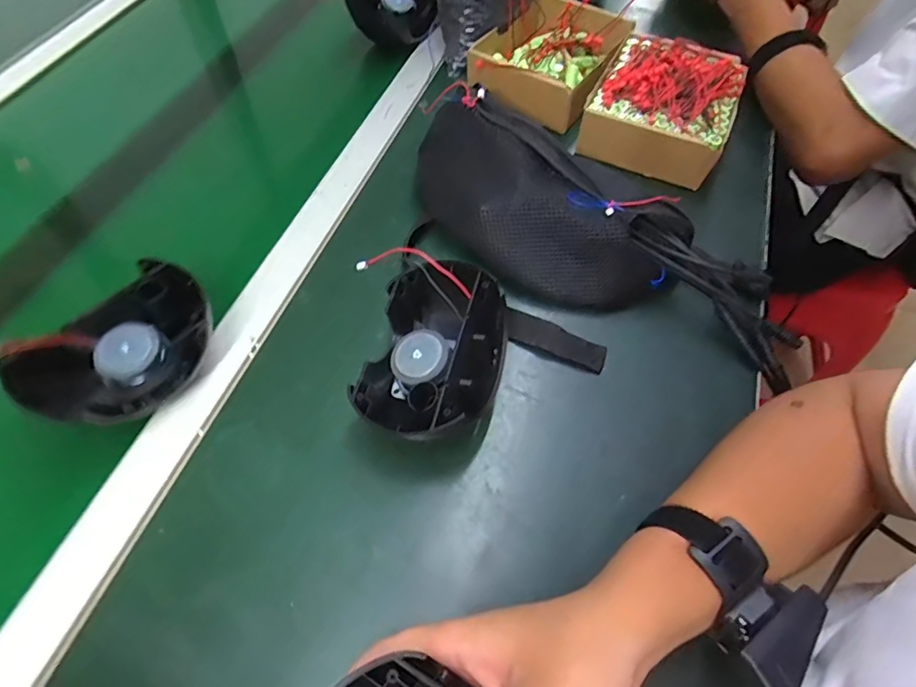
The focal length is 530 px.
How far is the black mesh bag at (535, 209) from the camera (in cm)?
47.1
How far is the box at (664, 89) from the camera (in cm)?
53.5
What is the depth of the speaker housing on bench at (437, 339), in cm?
39.2
